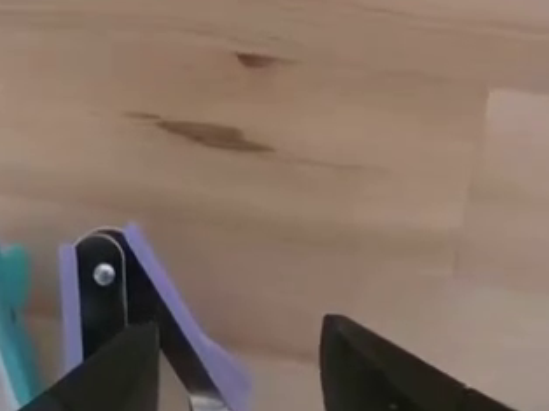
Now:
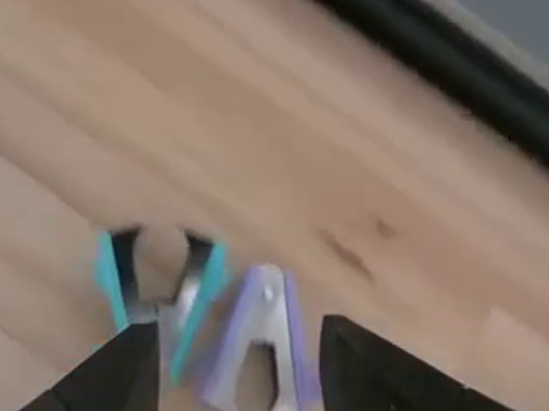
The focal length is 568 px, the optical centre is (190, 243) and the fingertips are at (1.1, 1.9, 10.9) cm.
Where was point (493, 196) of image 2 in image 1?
out of view
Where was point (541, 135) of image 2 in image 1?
out of view
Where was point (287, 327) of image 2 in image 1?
[162, 305]
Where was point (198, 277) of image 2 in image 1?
out of view
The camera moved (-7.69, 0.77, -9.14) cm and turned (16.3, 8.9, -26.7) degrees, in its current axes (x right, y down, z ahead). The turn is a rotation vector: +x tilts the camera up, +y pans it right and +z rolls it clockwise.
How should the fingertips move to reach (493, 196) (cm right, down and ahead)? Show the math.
Same point in image 1: out of view, so can't triangulate
Estimated depth ≈ 23.9 cm
Right of the camera ≈ 12.9 cm
Down from the camera ≈ -2.0 cm
From the fingertips = (right, down, depth) − fingertips = (12.9, -2.0, 23.9) − (1.1, 1.9, 10.9) = (11.8, -3.9, 13.0) cm
Between the fingers? no
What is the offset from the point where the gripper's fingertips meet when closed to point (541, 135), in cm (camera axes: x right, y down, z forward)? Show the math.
Same point in image 1: out of view, so can't triangulate
Estimated depth ≈ 23.5 cm
Right of the camera ≈ 14.7 cm
Down from the camera ≈ -4.5 cm
From the fingertips = (right, down, depth) − fingertips = (14.7, -4.5, 23.5) − (1.1, 1.9, 10.9) = (13.6, -6.4, 12.6) cm
Between the fingers? no
